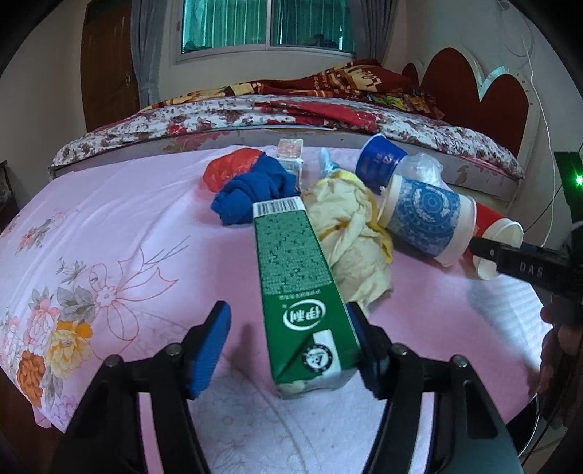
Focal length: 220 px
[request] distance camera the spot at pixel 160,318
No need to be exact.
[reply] about 15 cm
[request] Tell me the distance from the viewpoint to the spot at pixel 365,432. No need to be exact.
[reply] about 9 cm
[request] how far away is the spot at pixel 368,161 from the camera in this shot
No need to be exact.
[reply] about 27 cm
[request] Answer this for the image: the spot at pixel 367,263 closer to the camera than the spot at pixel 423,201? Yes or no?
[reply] yes
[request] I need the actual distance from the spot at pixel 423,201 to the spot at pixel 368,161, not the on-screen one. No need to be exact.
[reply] about 13 cm
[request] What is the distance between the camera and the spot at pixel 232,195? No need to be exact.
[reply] about 21 cm
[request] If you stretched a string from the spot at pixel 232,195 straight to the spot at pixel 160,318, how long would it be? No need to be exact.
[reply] about 13 cm
